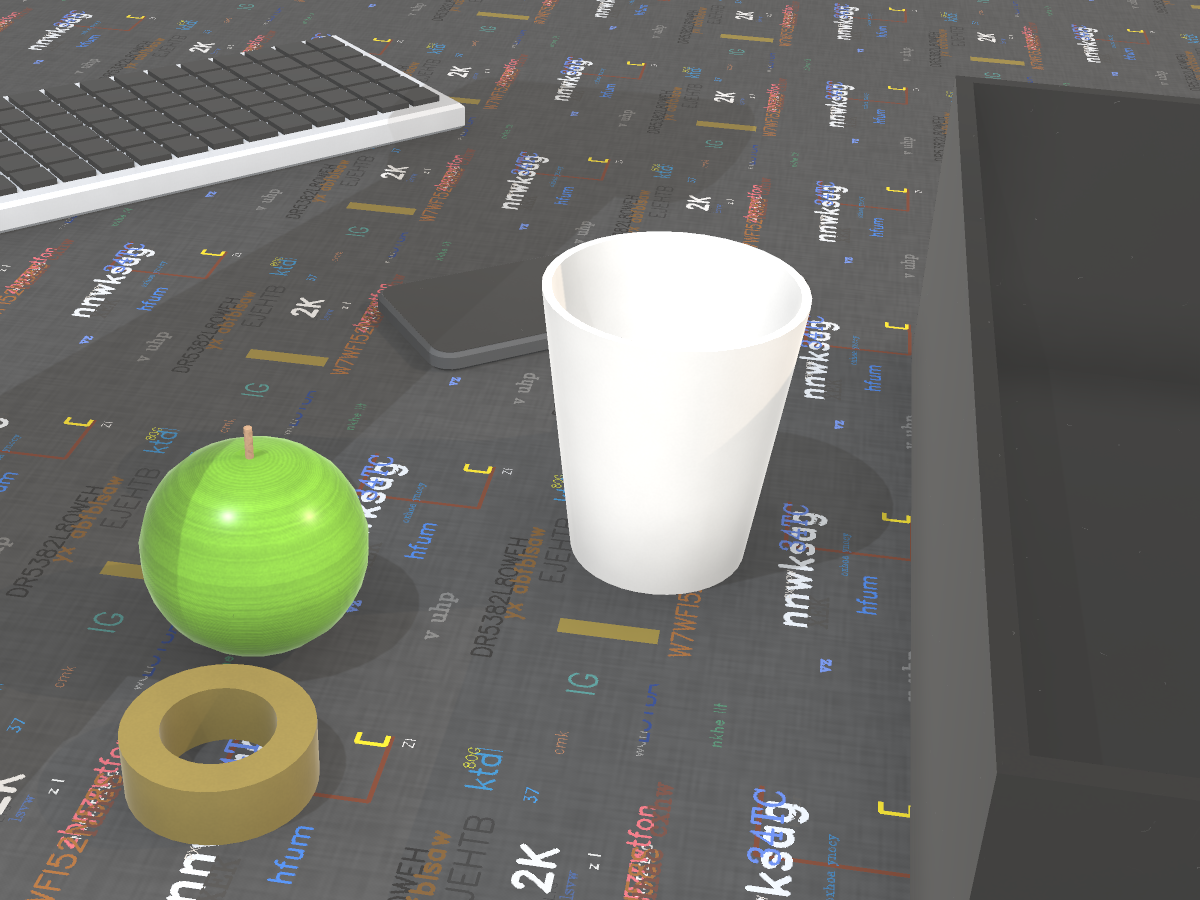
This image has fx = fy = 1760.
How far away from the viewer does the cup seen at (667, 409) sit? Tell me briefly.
53.1 centimetres from the camera.
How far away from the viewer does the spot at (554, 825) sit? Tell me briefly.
48.5 centimetres from the camera.
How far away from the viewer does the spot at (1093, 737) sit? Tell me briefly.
52.3 centimetres from the camera.
